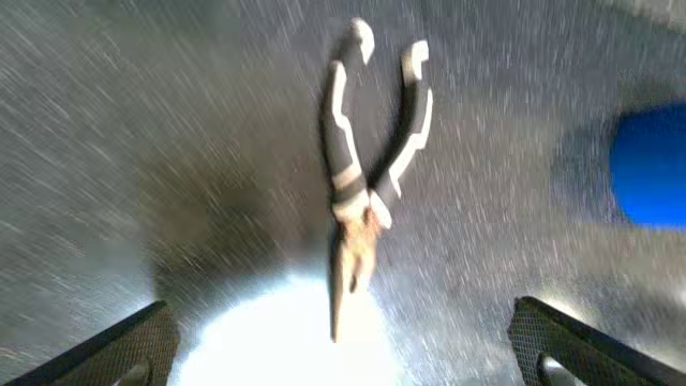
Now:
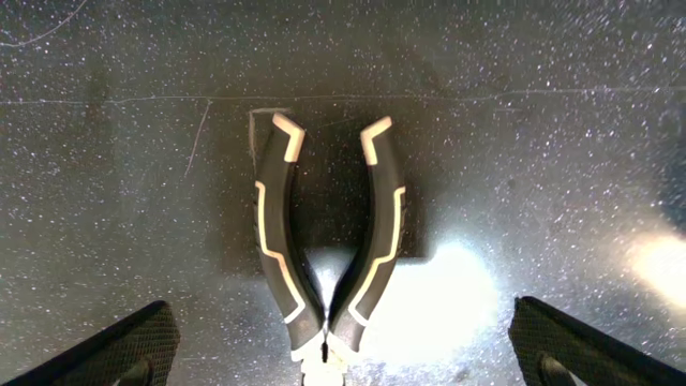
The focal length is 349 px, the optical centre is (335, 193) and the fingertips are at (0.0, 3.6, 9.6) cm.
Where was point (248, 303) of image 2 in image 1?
[302, 171]
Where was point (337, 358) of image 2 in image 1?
[373, 220]
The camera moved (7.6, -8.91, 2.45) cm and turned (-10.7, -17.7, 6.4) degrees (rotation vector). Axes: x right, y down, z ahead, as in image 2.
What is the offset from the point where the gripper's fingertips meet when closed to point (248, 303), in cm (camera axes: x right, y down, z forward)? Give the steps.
Same point in image 1: (302, 171)
Lens distortion: small
With the camera's turn undone = (302, 171) rotated by (10.7, 17.7, -6.4) degrees = (406, 100)
Parallax in y = 100 - 303 = -203 px
Pixels from centre = 100 - 193 = -93 px
Depth = (focal length × move down - pixels from centre × move ahead) / parallax = (349 × (-8.91) - (-93) × 2.45) / (-203) = (-3109.59 - (-227.85)) / (-203) = -2881.74 / (-203) = 14.2 cm
Right of the camera = (x - centre x) × depth / focal length = (248 - 335) × 14.2 / 349 = -3.5 cm
Down from the camera = (y - centre y) × depth / focal length = (303 - 193) × 14.2 / 349 = 4.5 cm
From the fingertips = (right, down, depth) - fingertips = (-3.5, 4.5, 14.2) - (0.0, 3.6, 9.6) = (-3.5, 0.9, 4.6) cm
Between the fingers? no
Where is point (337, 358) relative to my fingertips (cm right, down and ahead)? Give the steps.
Same point in image 1: (373, 220)
Lens distortion: small
With the camera's turn undone = (373, 220) rotated by (10.7, 17.7, -6.4) degrees = (490, 142)
Parallax in y = 142 - 358 = -216 px
Pixels from centre = 142 - 193 = -51 px
Depth = (focal length × move down - pixels from centre × move ahead) / parallax = (349 × (-8.91) - (-51) × 2.45) / (-216) = (-3109.59 - (-124.95)) / (-216) = -2984.64 / (-216) = 13.8 cm
Right of the camera = (x - centre x) × depth / focal length = (337 - 335) × 13.8 / 349 = 0.1 cm
Down from the camera = (y - centre y) × depth / focal length = (358 - 193) × 13.8 / 349 = 6.5 cm
From the fingertips = (right, down, depth) - fingertips = (0.1, 6.5, 13.8) - (0.0, 3.6, 9.6) = (0.1, 2.9, 4.2) cm
Between the fingers? no
